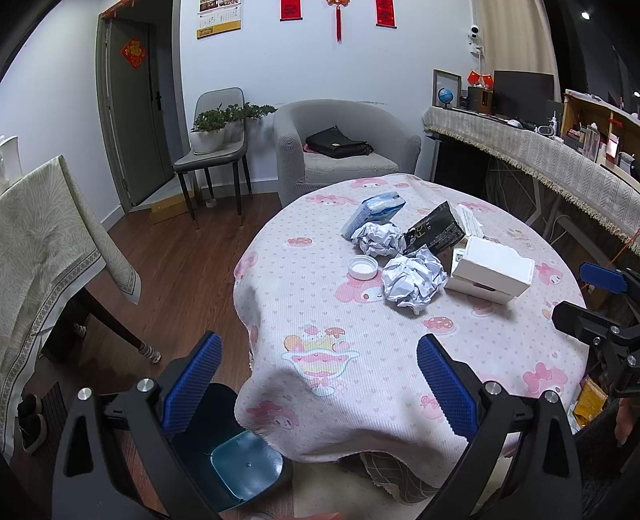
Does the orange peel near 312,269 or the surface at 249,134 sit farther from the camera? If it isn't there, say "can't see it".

can't see it

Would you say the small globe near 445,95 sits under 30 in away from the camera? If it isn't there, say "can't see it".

No

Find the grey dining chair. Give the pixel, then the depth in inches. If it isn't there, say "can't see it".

215,157, 44.9 in

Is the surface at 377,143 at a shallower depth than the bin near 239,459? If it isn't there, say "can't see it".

No

